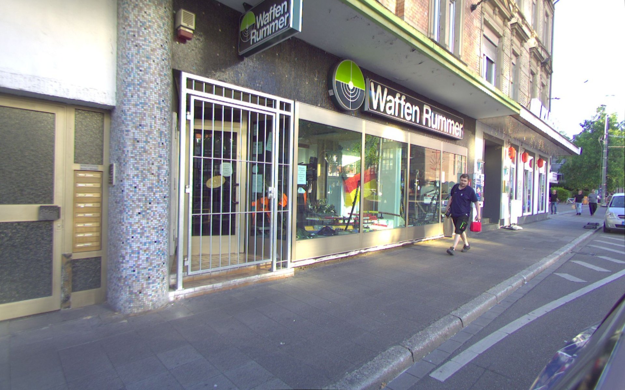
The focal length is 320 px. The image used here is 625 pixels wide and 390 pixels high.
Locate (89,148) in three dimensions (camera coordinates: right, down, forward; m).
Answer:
(-2.51, -0.47, 3.70)

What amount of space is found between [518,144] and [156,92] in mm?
14880

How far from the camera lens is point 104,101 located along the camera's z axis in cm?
356

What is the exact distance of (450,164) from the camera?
1049 cm

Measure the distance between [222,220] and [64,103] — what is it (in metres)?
2.14

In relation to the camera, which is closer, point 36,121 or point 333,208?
point 36,121

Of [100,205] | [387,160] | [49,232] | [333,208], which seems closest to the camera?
[49,232]

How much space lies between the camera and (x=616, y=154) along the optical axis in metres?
48.3

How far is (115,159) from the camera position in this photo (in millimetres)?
3702

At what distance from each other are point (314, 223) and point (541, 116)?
1105cm

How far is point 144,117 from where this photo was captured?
3.47 m

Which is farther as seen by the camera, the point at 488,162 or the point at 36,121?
the point at 488,162

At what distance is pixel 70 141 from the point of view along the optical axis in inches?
141

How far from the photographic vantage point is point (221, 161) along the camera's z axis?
4.42m

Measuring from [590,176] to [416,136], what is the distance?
57.9 meters

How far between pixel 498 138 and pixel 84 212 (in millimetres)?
12856

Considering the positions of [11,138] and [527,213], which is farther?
[527,213]

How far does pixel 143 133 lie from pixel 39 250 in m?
1.59

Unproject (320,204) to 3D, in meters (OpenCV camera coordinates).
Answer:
(0.27, 0.29, 7.22)

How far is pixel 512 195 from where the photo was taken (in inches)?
528

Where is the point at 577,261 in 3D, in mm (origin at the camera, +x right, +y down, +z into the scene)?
(5954, 1486, 7134)

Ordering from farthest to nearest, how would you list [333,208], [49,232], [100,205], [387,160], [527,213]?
[527,213] > [387,160] > [333,208] > [100,205] > [49,232]

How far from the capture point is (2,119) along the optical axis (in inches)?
126
